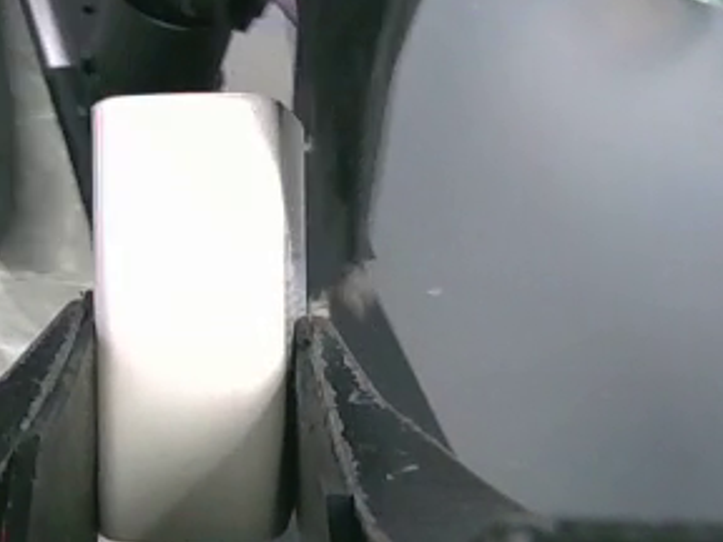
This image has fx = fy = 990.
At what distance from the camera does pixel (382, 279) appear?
~0.454 m.

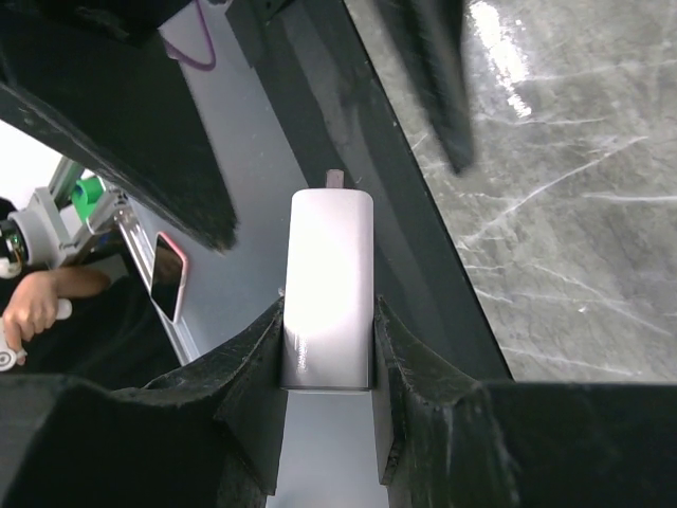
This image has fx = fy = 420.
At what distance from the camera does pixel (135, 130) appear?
~0.117 m.

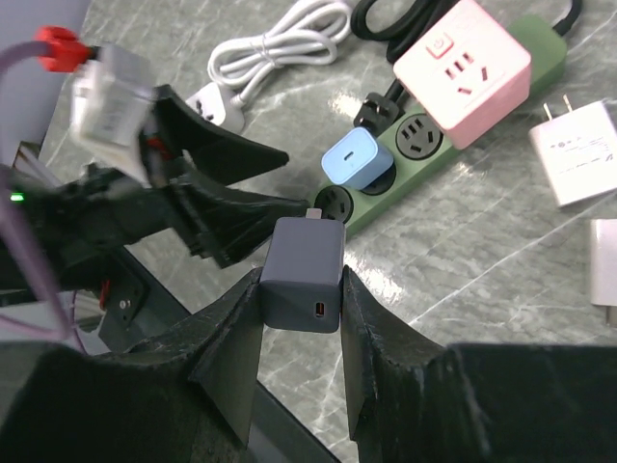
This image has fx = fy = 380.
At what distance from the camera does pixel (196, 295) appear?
~0.442 m.

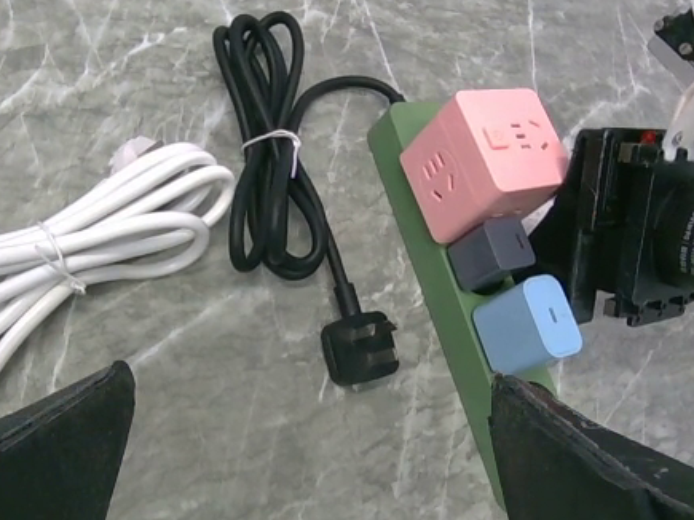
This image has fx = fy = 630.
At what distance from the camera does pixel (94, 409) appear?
~0.123 m.

